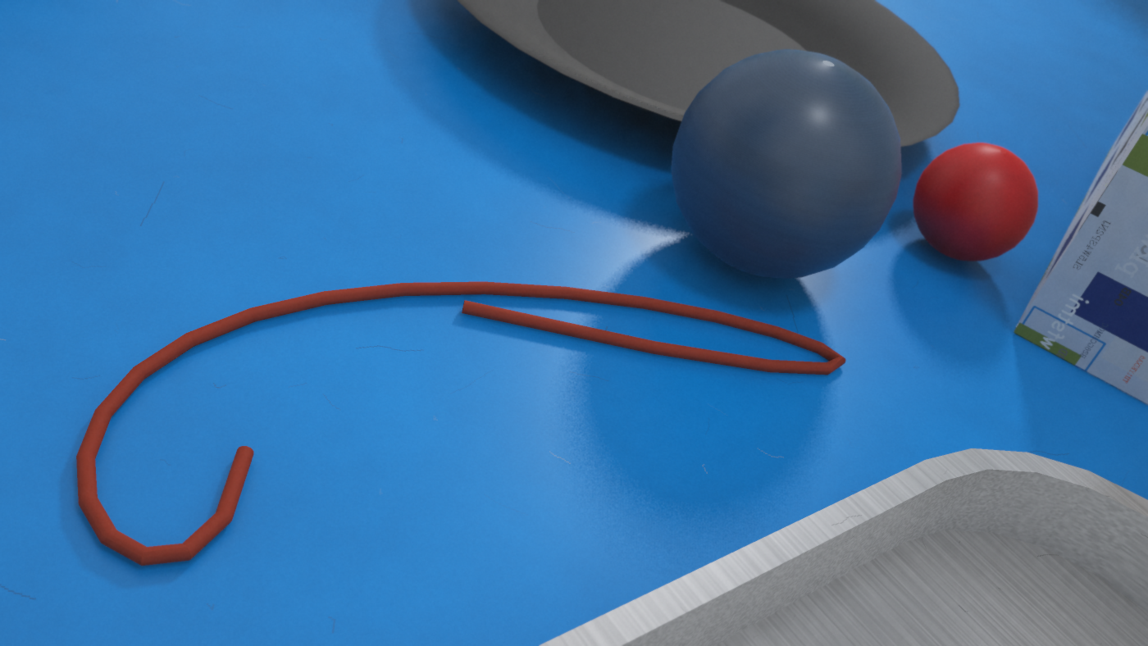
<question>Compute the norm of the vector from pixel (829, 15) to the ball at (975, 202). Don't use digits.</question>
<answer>one hundred eighty-four millimetres</answer>
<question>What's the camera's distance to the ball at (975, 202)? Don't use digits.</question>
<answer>three hundred fifty millimetres</answer>
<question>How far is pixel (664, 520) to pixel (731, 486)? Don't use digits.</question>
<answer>twenty-three millimetres</answer>
